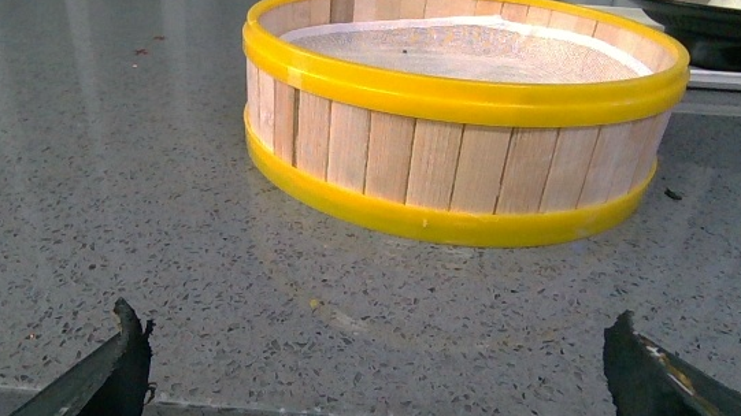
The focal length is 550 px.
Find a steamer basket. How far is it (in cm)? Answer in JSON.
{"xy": [434, 159], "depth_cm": 20.9}
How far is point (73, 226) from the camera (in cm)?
22.6
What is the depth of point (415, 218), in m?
0.222
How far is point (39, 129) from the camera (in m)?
0.312
